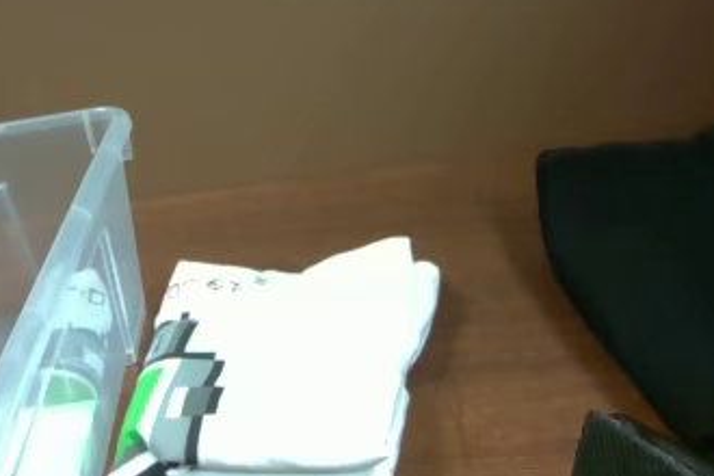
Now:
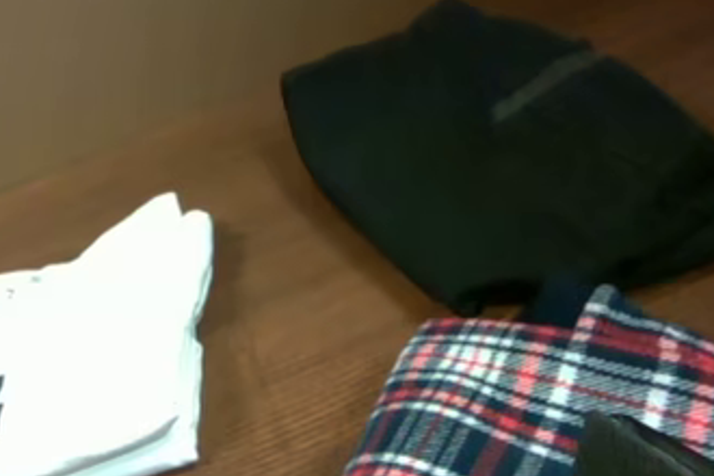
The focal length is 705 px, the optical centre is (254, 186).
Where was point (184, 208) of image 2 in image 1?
[416, 256]
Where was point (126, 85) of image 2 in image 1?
[374, 120]
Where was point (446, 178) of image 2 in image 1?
out of view
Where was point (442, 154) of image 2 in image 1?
[713, 283]
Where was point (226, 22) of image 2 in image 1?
[488, 84]
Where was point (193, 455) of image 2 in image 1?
out of view
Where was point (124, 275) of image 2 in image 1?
[347, 303]
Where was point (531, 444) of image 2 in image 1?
out of view
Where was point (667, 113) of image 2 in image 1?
out of view
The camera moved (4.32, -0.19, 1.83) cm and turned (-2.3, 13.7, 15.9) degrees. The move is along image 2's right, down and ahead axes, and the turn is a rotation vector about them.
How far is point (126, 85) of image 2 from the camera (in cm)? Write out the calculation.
Same point in image 1: (374, 120)
Lens distortion: small
Without the rotation = (374, 120) rotated by (2.3, -13.7, -15.9) degrees = (180, 85)
Parallax in x = 180 - 126 = 54 px
Pixels from centre = 180 - 254 = -74 px
Depth = (focal length · move right - pixels from centre · move ahead) / parallax = (705 · 4.32 - (-74) · 1.83) / 54 = (3045.6 - (-135.42)) / 54 = 3181.02 / 54 = 58.9 cm
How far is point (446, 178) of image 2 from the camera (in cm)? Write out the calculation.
Same point in image 1: out of view, so can't triangulate
Estimated depth ≈ 35.7 cm
